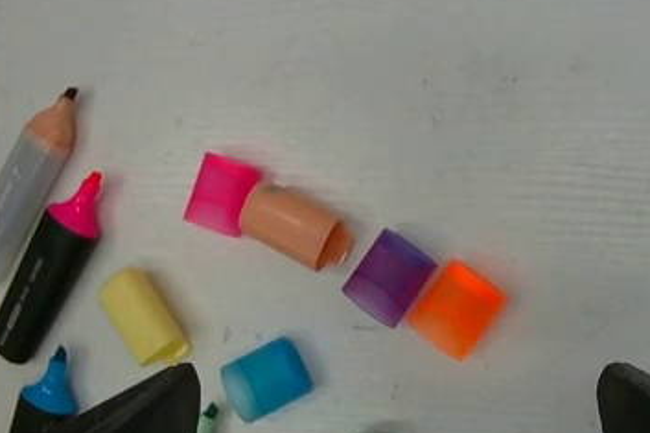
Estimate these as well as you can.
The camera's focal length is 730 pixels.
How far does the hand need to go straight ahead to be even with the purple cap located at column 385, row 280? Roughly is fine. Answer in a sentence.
Projected onto the approach axis, the distance from the fingertips to the purple cap located at column 385, row 280 comes to 4 inches.
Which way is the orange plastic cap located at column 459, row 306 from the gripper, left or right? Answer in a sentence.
In this image, the orange plastic cap located at column 459, row 306 sits on the gripper's right.
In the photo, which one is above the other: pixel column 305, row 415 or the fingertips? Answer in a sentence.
In the photo, the fingertips are above pixel column 305, row 415.
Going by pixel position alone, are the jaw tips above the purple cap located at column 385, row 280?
No.
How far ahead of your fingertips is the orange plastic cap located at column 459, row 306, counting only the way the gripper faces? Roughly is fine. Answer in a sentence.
Along where the gripper points, the separation between its tips and the orange plastic cap located at column 459, row 306 is 3 inches.
